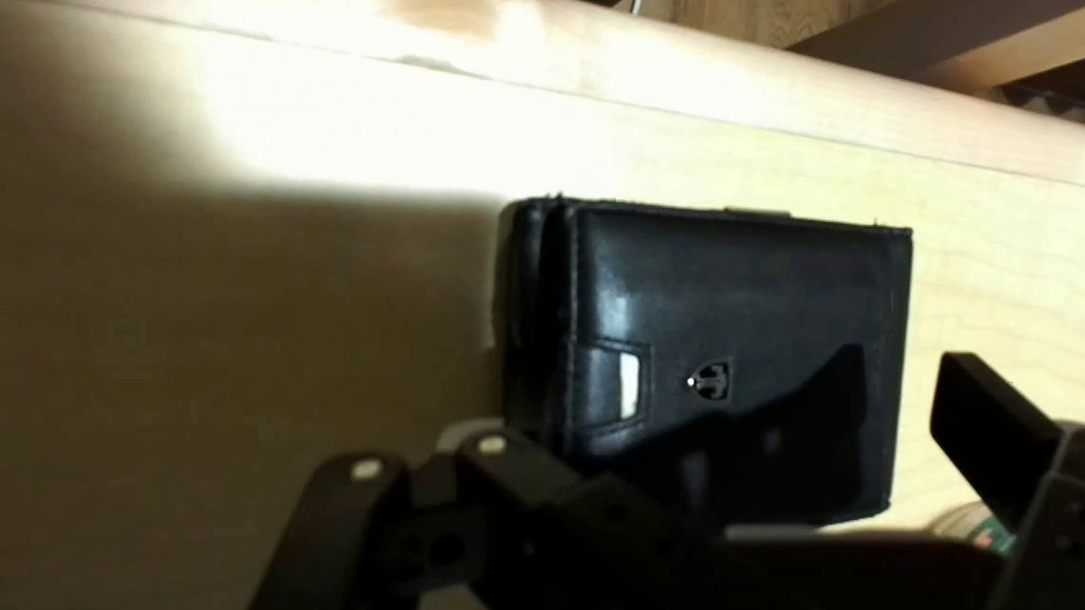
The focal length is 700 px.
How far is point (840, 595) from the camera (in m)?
0.086
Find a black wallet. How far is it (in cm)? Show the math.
Position in the image: (707, 325)
Edge pixels: (688, 513), (711, 211)
Span in pixels = sqrt((711 - 688)^2 + (513 - 211)^2) = 303 px
Real span ≈ 7.4 cm
Depth = focal length * real span / span in pixels = 700 * 7.4 / 303 = 17.1 cm
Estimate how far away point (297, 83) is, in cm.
13.8
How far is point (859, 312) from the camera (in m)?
0.190
